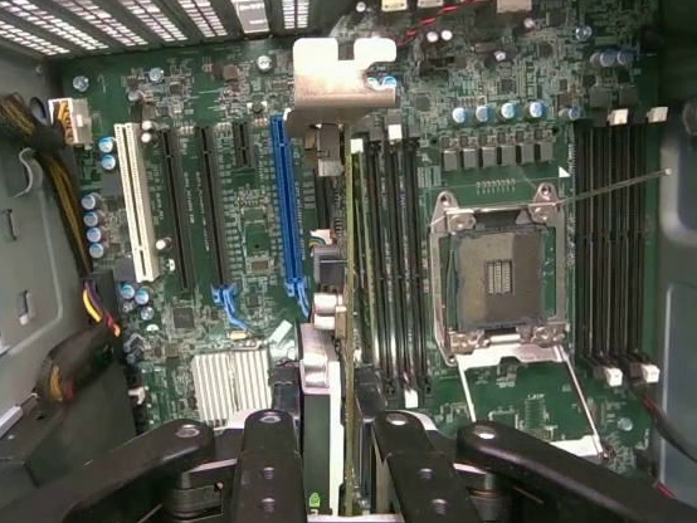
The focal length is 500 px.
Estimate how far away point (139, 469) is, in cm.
8.9
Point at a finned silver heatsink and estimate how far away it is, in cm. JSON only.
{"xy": [232, 379], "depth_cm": 28.8}
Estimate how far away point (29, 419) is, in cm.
20.9
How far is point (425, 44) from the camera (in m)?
0.26
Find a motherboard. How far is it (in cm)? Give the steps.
Location: (217, 211)
Opposite edges: (86, 219), (654, 215)
Apparent size = sqrt((654 - 86)^2 + (219 - 215)^2) = 568 px
Physical size ≈ 31.9 cm
Distance from the camera = focal length * physical size / apparent size = 500 * 31.9 / 568 = 28.1 cm
